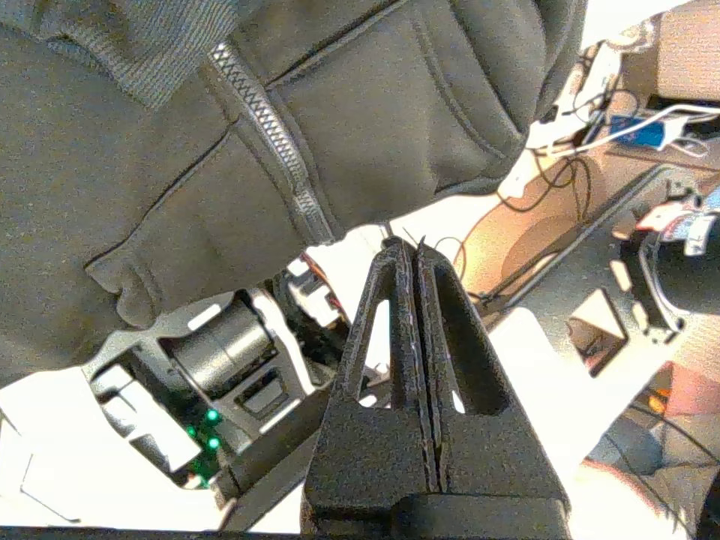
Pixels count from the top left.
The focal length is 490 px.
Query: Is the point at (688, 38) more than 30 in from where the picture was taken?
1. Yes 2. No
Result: 1.
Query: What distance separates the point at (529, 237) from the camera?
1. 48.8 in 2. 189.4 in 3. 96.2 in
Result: 1.
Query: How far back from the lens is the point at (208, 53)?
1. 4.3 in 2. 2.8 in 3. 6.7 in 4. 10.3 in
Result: 3.
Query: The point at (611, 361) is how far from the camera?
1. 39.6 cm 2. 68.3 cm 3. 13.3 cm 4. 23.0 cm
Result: 1.
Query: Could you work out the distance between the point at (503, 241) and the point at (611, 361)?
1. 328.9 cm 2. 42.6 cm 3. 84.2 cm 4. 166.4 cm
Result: 3.
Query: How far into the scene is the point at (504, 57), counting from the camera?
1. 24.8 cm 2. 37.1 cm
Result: 1.
